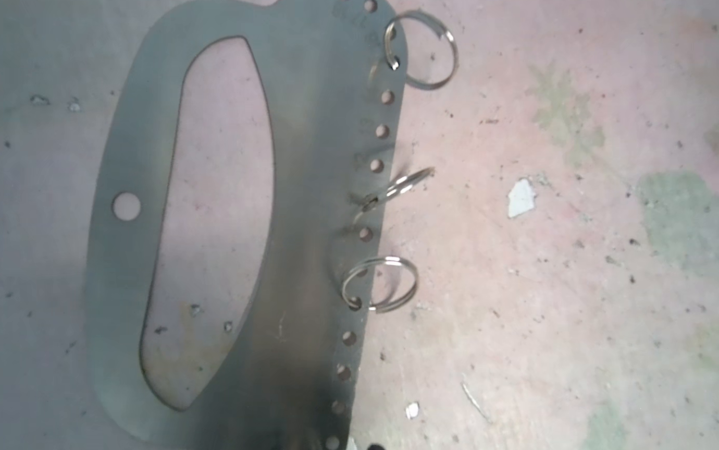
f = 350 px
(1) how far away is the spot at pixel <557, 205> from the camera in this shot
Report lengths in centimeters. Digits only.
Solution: 12.5
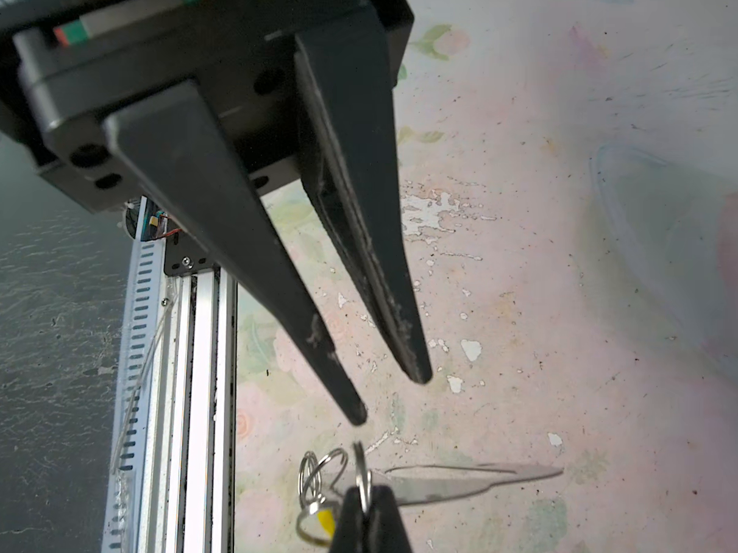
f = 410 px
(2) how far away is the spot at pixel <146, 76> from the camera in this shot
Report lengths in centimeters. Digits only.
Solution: 7.9
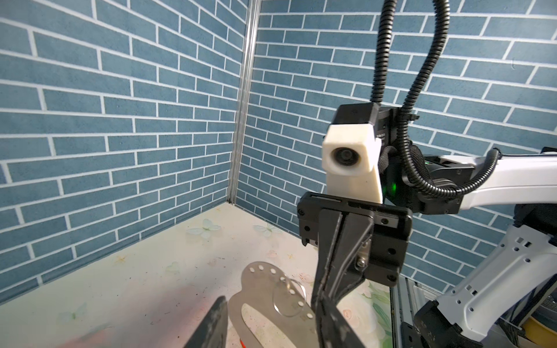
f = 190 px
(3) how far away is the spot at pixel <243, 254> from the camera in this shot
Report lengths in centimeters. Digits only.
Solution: 63.5
